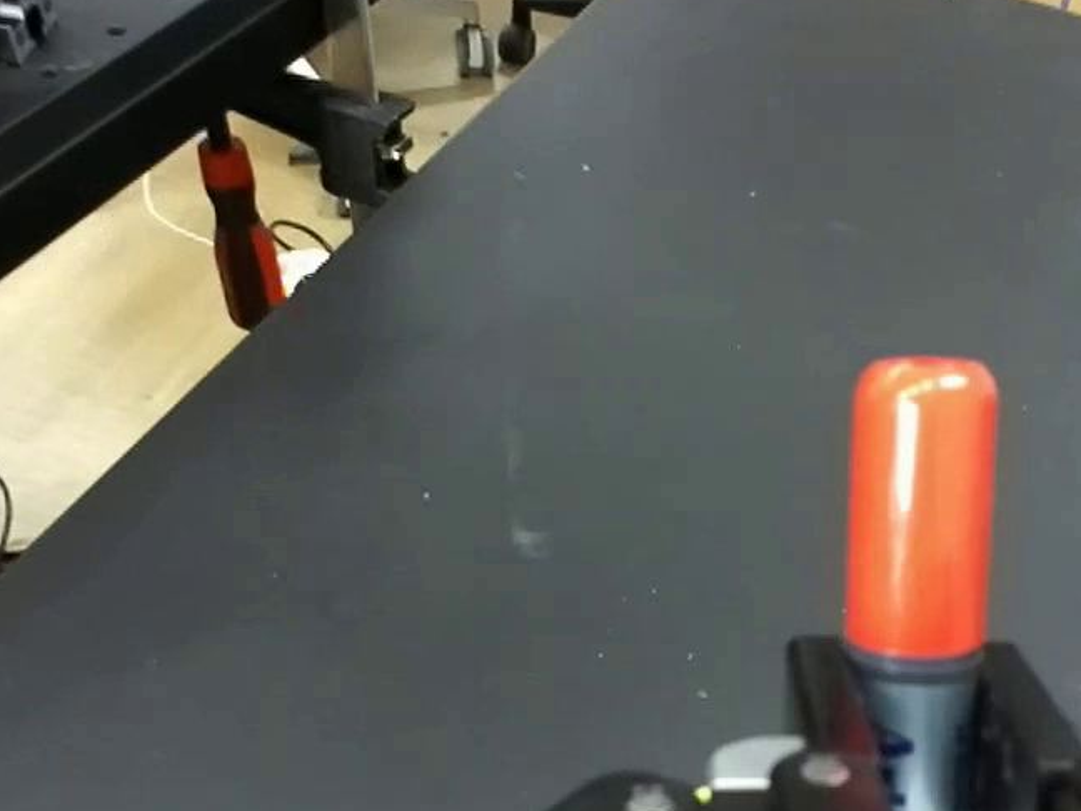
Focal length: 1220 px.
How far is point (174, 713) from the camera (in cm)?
31.1
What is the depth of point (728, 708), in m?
0.330
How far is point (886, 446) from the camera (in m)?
0.156
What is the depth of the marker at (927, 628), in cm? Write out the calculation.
True span: about 1.8 cm
Edges: (844, 624), (984, 631)
Span in pixels = sqrt((984 - 844)^2 + (631 - 624)^2) = 140 px
Distance from the camera = focal length * true span / span in pixels = 1220 * 1.8 / 140 = 15.7 cm
